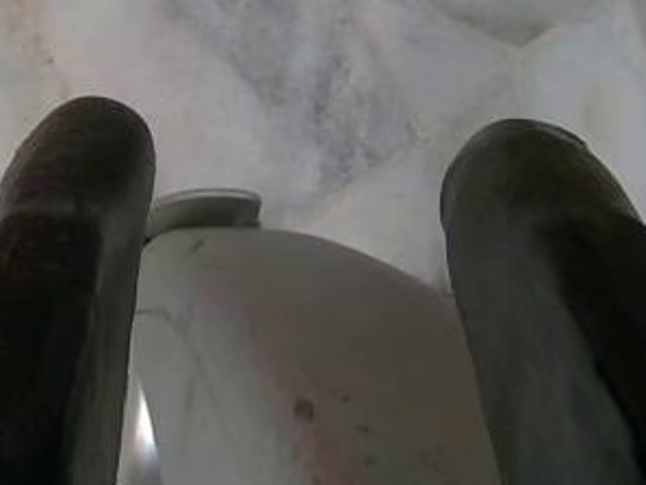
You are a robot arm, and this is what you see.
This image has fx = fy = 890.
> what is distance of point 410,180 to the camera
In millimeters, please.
690
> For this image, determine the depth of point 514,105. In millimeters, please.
707
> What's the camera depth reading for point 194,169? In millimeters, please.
637
